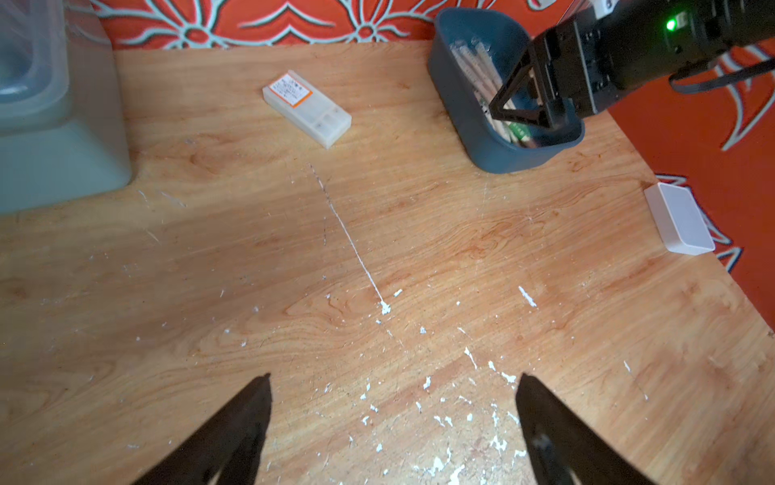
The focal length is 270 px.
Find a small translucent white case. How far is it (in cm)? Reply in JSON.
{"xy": [306, 107], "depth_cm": 32.1}
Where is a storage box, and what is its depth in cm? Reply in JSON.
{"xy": [503, 155], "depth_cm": 33.5}
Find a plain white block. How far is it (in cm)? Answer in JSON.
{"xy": [679, 218], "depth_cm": 41.8}
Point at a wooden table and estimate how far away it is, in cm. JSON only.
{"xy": [210, 260], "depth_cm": 25.1}
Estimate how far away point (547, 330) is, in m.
0.31
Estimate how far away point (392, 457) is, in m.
0.23
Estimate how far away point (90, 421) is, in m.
0.19
